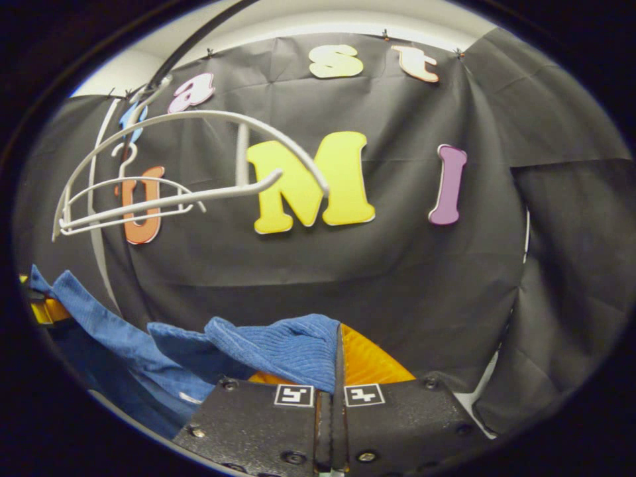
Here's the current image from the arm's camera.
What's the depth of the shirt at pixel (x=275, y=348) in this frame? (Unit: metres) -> 0.106 m
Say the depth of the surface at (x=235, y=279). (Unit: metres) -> 0.617 m
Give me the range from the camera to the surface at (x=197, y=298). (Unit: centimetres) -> 60.3 cm
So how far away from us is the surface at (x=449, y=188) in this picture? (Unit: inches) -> 22.3 in
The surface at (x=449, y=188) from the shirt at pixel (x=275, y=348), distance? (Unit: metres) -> 0.690 m
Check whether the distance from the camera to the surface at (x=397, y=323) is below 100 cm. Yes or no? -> yes
